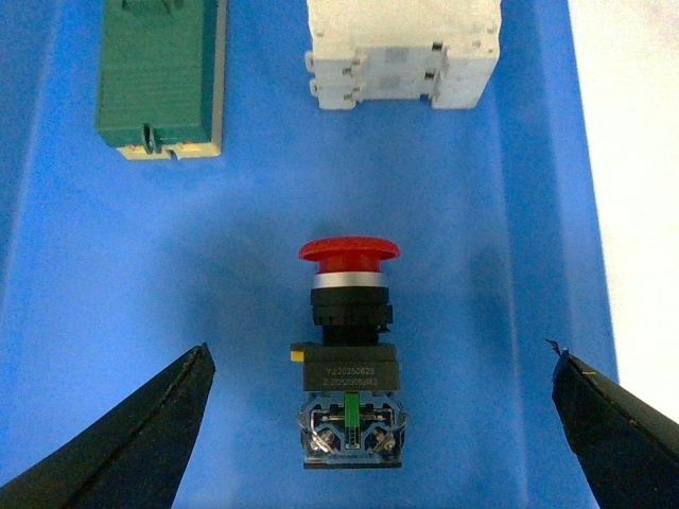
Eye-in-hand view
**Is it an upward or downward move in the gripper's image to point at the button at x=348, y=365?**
Down.

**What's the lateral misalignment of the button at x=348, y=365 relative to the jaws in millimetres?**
Left by 6 mm.

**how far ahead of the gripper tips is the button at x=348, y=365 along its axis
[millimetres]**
27 mm.

